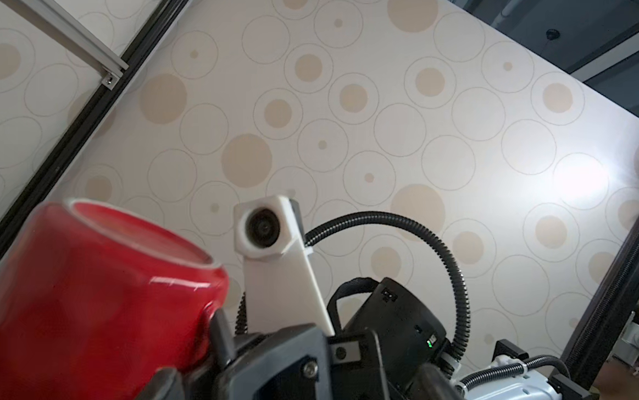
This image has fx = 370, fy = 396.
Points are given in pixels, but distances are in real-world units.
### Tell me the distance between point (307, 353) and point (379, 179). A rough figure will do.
60 cm

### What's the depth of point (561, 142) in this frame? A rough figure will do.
75 cm

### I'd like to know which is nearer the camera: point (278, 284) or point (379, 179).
point (278, 284)

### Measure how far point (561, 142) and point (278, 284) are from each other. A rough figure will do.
74 cm

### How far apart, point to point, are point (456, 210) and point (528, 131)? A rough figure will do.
21 cm

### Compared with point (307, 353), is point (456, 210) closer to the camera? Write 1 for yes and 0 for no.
0

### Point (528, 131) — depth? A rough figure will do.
75 cm

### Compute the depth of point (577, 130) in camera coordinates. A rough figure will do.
75 cm

